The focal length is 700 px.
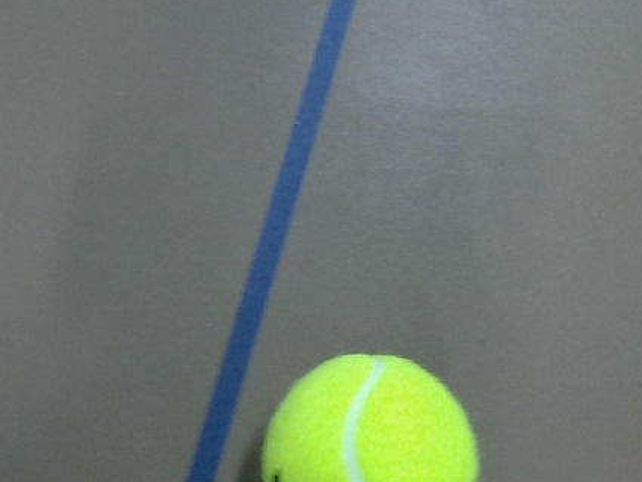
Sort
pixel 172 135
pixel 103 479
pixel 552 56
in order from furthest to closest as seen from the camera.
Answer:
1. pixel 552 56
2. pixel 172 135
3. pixel 103 479

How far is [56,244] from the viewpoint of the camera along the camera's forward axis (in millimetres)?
265

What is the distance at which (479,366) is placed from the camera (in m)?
0.27

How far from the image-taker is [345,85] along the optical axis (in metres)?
0.29

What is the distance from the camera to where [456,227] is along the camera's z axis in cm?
28.2

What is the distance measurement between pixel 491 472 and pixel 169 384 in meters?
0.13

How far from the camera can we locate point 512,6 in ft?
0.98

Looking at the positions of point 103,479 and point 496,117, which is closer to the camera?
point 103,479

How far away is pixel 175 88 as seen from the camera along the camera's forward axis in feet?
0.92

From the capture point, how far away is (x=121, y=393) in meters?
0.26

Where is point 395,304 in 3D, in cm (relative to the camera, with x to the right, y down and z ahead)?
(2.9, 2.5, 27.4)

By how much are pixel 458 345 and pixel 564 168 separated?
0.280ft

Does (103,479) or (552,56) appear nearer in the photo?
(103,479)

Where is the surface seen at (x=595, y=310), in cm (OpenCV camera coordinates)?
(10.9, 2.8, 28.2)

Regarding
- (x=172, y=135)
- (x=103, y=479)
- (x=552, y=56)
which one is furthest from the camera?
(x=552, y=56)

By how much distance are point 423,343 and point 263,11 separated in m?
0.15

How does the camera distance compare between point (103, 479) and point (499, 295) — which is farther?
point (499, 295)

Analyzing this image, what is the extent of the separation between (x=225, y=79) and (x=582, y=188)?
15.2 cm

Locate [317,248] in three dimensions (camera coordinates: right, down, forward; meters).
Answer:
(-0.001, 0.003, 0.275)

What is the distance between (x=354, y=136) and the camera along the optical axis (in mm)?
283

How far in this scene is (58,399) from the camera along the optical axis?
0.26 m

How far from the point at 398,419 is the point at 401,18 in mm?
168
